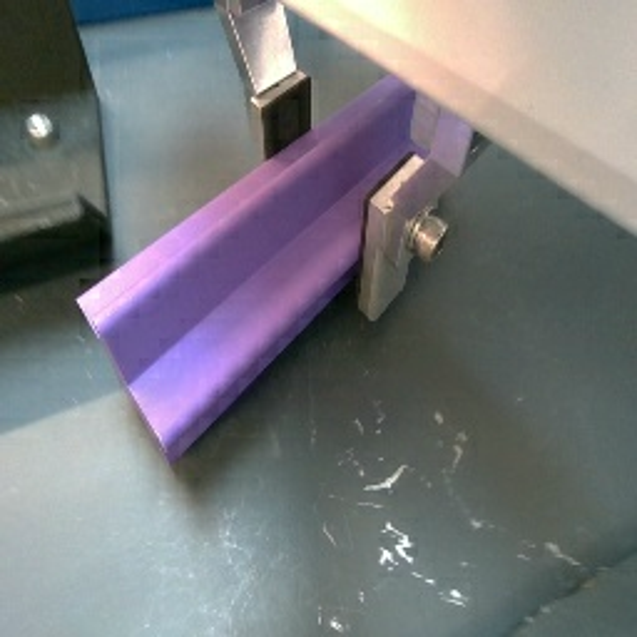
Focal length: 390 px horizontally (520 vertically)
Prompt: Is the spot at (327, 384) or the spot at (95, 518) the nearer one?
Response: the spot at (95, 518)

Prompt: What's the distance to the spot at (105, 160) from the camera position in m?
Response: around 0.179 meters

Prompt: Please tell me the depth of the spot at (404, 357) as seen from the camera. Give it in m.
Response: around 0.142 meters

Prompt: At what distance from the camera does the spot at (68, 496) appear in m?
Response: around 0.113 meters

Prompt: What depth would a depth sensor at the camera report for the spot at (155, 100) in m?
Response: around 0.201 meters

Prompt: Tell me the distance from the viewpoint to the spot at (200, 205). Give it in m.
Response: around 0.169 meters

Prompt: Distance from the spot at (327, 384) to the spot at (95, 518) in m?
Response: around 0.077 meters

